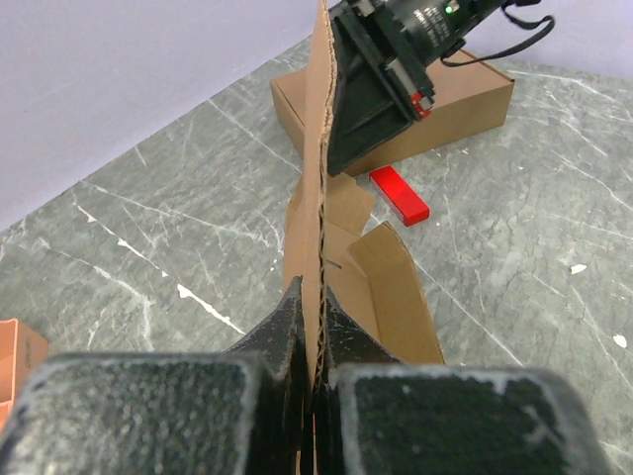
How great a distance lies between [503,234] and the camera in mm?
389

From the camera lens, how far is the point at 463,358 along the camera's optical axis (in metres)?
0.312

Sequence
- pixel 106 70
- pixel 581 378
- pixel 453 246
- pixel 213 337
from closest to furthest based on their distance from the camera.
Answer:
pixel 581 378 → pixel 213 337 → pixel 453 246 → pixel 106 70

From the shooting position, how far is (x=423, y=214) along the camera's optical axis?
408 mm

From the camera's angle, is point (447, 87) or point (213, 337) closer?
point (213, 337)

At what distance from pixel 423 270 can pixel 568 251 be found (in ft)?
0.452

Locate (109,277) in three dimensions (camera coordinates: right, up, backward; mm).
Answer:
(-225, -41, -419)

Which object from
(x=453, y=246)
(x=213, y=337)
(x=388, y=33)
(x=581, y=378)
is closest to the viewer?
(x=388, y=33)

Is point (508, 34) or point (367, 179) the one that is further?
point (508, 34)

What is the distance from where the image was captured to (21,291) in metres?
0.422

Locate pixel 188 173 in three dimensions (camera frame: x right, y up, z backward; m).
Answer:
(-0.172, 0.090, -0.524)

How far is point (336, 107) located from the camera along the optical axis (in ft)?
0.979

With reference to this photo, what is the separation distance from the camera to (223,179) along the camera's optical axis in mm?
506

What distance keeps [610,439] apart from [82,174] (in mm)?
657

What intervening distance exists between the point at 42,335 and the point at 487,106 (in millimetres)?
556

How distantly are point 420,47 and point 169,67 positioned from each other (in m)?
0.464

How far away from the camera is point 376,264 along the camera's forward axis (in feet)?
1.153

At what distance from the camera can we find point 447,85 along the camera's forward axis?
0.476 meters

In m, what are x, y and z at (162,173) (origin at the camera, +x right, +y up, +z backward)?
(-0.211, 0.092, -0.533)

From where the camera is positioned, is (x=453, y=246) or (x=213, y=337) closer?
(x=213, y=337)

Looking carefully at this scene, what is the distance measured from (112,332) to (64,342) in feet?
0.155

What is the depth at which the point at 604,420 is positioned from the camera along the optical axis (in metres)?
0.271

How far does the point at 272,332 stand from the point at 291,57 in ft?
2.403
